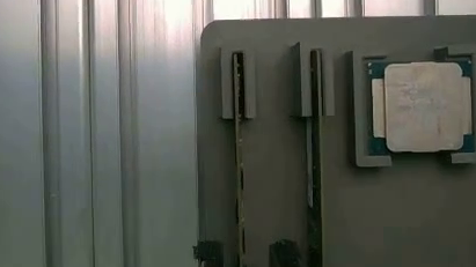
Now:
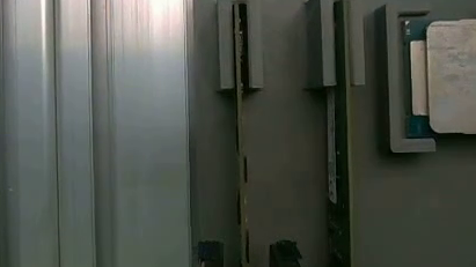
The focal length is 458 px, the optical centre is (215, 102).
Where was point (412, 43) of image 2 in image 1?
[373, 80]
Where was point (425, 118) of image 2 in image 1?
[383, 140]
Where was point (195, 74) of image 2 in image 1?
[202, 103]
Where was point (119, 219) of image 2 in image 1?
[142, 218]
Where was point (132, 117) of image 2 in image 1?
[152, 137]
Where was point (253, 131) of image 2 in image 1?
[248, 148]
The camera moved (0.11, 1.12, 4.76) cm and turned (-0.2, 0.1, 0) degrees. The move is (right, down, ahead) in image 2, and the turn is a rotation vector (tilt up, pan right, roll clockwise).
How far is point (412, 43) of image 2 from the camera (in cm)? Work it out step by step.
In image 1: (373, 80)
Lens distortion: small
Corrected for the turn = (373, 80) rotated by (0.2, -0.1, 0) degrees = (372, 78)
Disparity in x = 372 - 412 = -40 px
Pixels from centre = 372 - 215 = 157 px
Depth = (focal length * move right - pixels from centre * move ahead) / disparity = (458 * 0.11 - 157 * 4.76) / (-40) = (50.38 - 747.32) / (-40) = -696.94 / (-40) = 17.4 cm
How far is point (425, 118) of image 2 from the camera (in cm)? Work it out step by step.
In image 1: (383, 140)
Lens distortion: small
Corrected for the turn = (383, 140) rotated by (0.2, -0.1, 0) degrees = (382, 138)
Disparity in x = 382 - 425 = -43 px
Pixels from centre = 382 - 215 = 167 px
Depth = (focal length * move right - pixels from centre * move ahead) / disparity = (458 * 0.11 - 167 * 4.76) / (-43) = (50.38 - 794.92) / (-43) = -744.54 / (-43) = 17.3 cm
